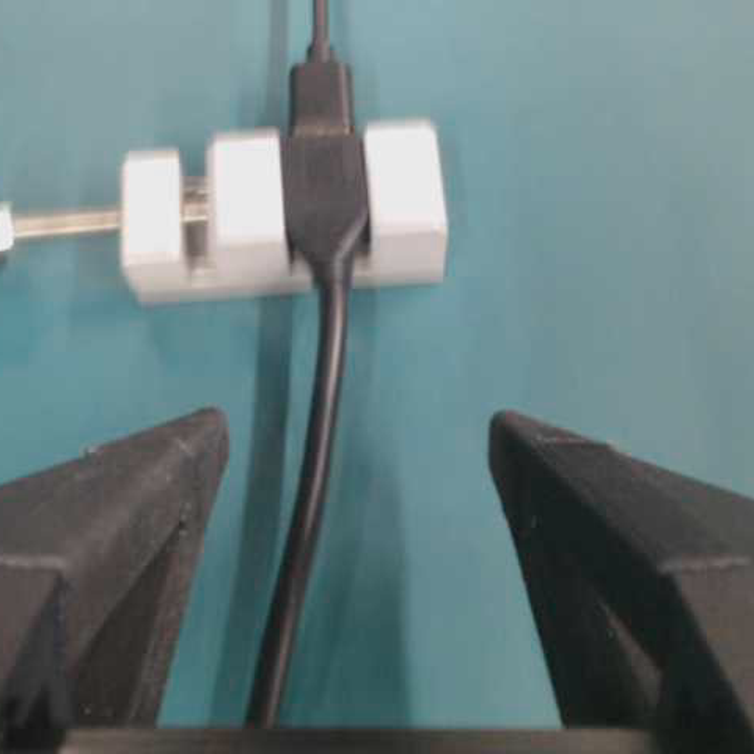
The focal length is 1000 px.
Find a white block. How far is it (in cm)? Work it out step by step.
Pixel: (401, 148)
Opposite edges: (369, 202), (445, 202)
Apparent size = 445 − 369 = 76 px
Physical size ≈ 1.6 cm
Distance from the camera = focal length × physical size / apparent size = 1000 × 1.6 / 76 = 21.1 cm
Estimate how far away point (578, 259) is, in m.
0.232
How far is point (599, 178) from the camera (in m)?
0.239
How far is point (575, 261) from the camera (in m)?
0.231
